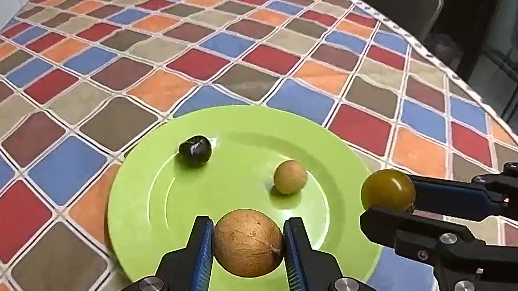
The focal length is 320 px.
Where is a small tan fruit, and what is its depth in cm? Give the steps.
Position in the image: (289, 177)
Edges: (290, 195), (291, 159)
Size in the image = √((291 − 290)² + (195 − 159)²) = 36 px
Physical size ≈ 3.0 cm
Distance from the camera = focal length × physical size ÷ size in the image = 320 × 3.0 ÷ 36 = 26.7 cm
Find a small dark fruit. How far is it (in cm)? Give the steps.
Position in the image: (195, 150)
Edges: (180, 159), (212, 145)
Size in the image = √((212 − 180)² + (159 − 145)²) = 35 px
Physical size ≈ 3.0 cm
Distance from the camera = focal length × physical size ÷ size in the image = 320 × 3.0 ÷ 35 = 27.4 cm
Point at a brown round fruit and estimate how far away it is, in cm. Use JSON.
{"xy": [248, 243], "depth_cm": 10.6}
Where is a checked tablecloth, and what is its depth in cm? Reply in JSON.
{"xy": [128, 62], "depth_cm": 41.4}
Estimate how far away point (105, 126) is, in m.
0.317
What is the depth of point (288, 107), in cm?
36.3
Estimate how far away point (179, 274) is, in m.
0.088
